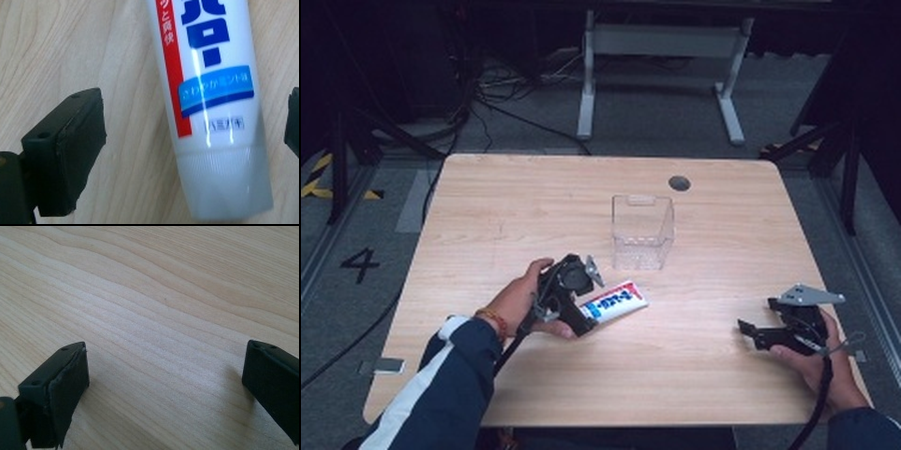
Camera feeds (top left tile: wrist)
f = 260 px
Query: Camera-to-toothpaste tube at <205, 84> range? Reply in plain English.
Result: Looking through the camera, the toothpaste tube at <205, 84> is about 11 cm away.
Query: Depth-wise, the surface at <185, 16> or the surface at <63, 143>: which comes first? Reply in plain English.
Result: Checking the surface at <185, 16> against the surface at <63, 143>, the one with less depth is the surface at <63, 143>.
Query: Distance, the surface at <38, 42> to the toothpaste tube at <205, 84>? Reply in plain English.
Result: Taking depth into account, the surface at <38, 42> and the toothpaste tube at <205, 84> are 10 cm apart.
Query: What's the straight distance from the surface at <185, 16> over to the surface at <63, 143>? Reply in plain English.
Result: The surface at <63, 143> lies at a distance from the surface at <185, 16> of about 7 cm.
Query: Where along the depth axis is the surface at <32, 46>, counting from the camera? Reply in plain English.
Result: Seen from the camera, the surface at <32, 46> lies at a depth of 15 cm.
Query: Tell me how far it is between the surface at <32, 46> and the surface at <237, 28>. Reply in plain English.
Result: The segment joining the surface at <32, 46> and the surface at <237, 28> has a length of 11 cm.
